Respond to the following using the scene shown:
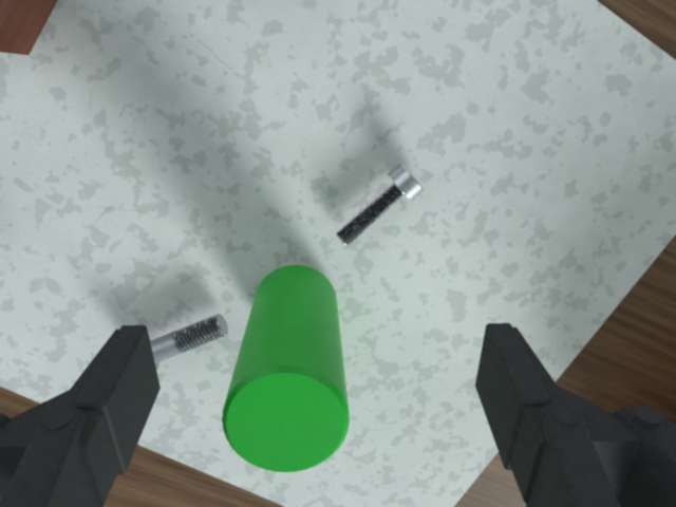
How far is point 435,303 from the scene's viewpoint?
173 millimetres

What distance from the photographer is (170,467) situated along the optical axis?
0.627ft

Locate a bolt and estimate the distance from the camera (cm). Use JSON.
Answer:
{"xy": [381, 204], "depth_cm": 15.4}

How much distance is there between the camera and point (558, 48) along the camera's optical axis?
0.15 meters

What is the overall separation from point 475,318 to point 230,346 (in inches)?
3.40

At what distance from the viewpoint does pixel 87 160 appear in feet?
0.50

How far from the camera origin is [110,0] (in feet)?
0.46

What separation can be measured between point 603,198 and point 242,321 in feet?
0.42

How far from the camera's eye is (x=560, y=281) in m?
0.17

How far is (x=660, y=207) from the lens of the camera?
6.53 inches

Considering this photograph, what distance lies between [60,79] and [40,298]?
7.1 cm

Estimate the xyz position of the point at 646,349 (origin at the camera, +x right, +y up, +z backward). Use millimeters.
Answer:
(114, -35, -184)

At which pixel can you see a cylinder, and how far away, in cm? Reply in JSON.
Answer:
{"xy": [288, 375], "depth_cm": 10.5}

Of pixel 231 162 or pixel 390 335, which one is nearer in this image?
pixel 231 162

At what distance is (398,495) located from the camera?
0.20m

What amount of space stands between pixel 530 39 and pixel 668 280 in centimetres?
9.8

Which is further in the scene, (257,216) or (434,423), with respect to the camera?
(434,423)

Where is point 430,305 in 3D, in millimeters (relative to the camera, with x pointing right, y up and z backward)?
(32, -18, -173)
